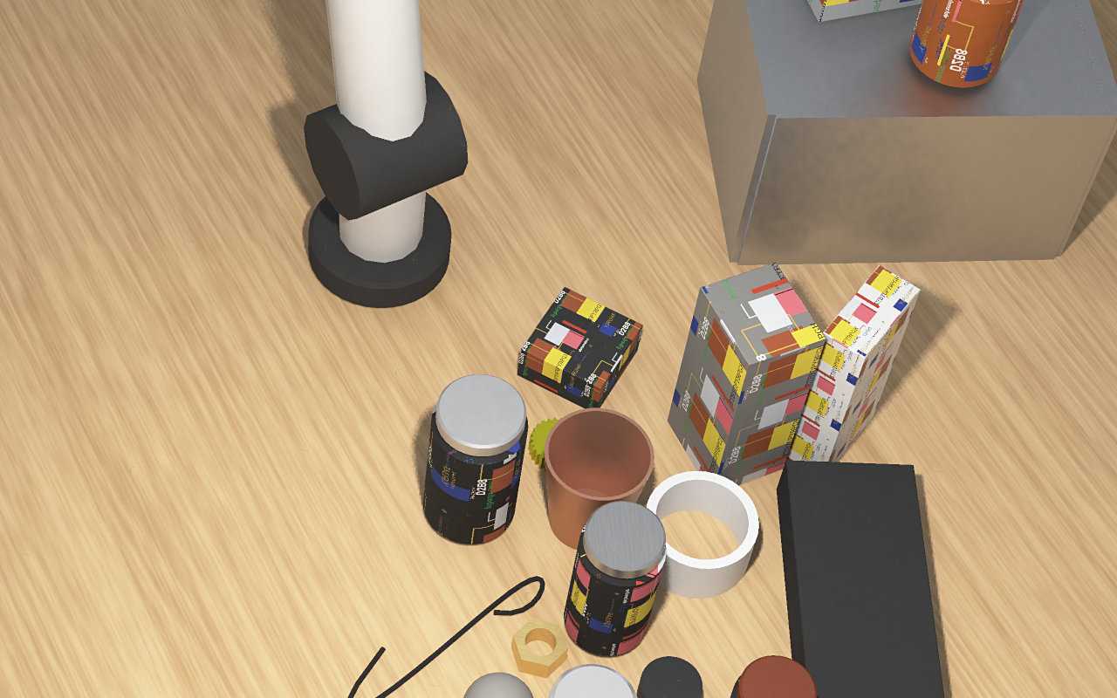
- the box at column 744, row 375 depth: 1.8 meters
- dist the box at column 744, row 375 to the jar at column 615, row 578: 0.2 meters
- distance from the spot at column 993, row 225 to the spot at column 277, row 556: 0.7 meters
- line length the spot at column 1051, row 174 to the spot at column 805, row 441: 0.3 meters
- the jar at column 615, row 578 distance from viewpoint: 1.8 meters
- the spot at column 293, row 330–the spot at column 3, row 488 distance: 0.3 meters
